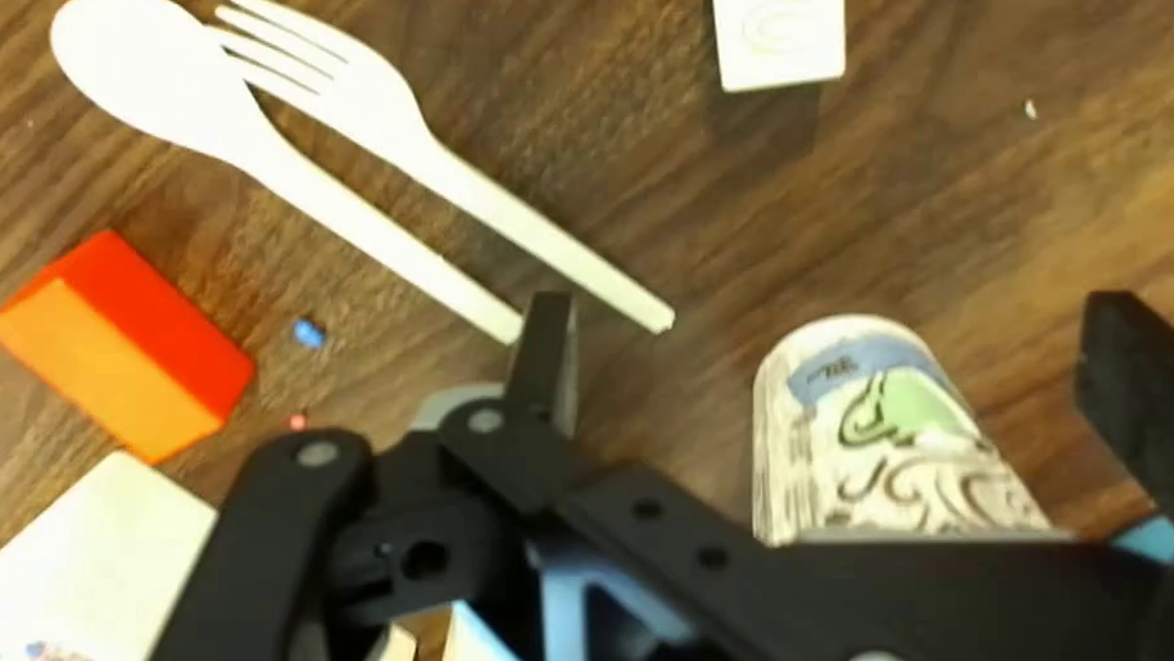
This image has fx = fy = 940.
Based on the photo, the length of the block at (99, 325) is estimated at 2.5 inches.
The block at (99, 325) appears at a camera distance of 10.0 inches.
